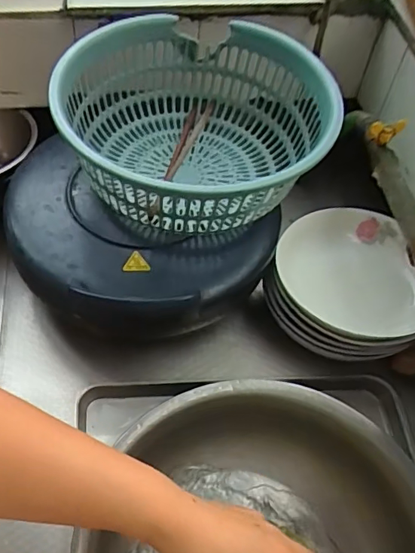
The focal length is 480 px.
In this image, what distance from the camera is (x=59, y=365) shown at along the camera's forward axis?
0.542 meters

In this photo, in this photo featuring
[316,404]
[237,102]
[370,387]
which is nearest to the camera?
[316,404]

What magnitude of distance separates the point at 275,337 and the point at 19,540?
1.251 feet

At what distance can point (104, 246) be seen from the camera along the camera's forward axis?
1.700 feet

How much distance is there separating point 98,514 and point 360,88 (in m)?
0.719

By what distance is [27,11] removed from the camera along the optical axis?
0.629 meters

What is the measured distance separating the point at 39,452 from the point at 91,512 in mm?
48

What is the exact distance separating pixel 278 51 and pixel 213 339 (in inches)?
12.49

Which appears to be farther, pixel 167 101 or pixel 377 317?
pixel 167 101

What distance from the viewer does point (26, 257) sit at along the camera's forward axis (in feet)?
1.698

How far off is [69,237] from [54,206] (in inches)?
2.03

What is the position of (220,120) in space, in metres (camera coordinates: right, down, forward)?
(0.009, -0.175, 0.649)

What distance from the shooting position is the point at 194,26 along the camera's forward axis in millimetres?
669

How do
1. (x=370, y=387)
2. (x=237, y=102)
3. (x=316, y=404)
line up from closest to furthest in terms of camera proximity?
(x=316, y=404) → (x=370, y=387) → (x=237, y=102)

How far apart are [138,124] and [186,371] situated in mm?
308

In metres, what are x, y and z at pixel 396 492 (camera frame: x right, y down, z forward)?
(0.193, 0.226, 0.480)

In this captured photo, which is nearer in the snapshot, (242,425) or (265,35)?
(242,425)

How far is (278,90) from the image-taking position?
0.610 m

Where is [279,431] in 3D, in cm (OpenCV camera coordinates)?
(7.7, 17.2, 50.7)

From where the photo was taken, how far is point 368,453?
491mm

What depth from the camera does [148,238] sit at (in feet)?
1.782

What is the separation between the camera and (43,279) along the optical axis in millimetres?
514
